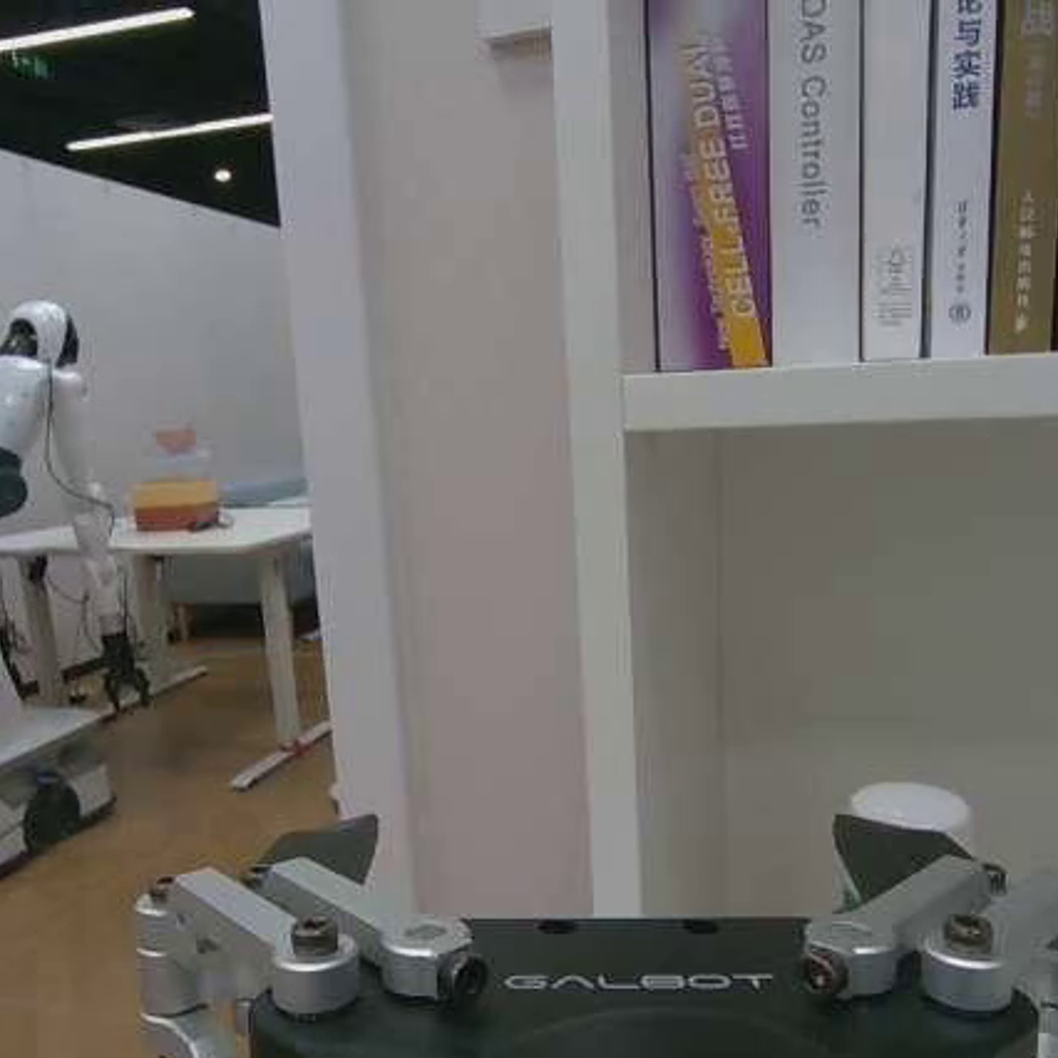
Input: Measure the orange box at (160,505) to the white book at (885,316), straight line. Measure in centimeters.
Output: 310.1 centimetres
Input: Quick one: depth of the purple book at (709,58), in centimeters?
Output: 34.2 centimetres
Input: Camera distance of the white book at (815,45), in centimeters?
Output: 33.0 centimetres
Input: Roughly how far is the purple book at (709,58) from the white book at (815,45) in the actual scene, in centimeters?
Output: 3.7 centimetres
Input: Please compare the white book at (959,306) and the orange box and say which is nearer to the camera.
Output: the white book
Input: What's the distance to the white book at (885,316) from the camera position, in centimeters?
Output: 33.9 centimetres
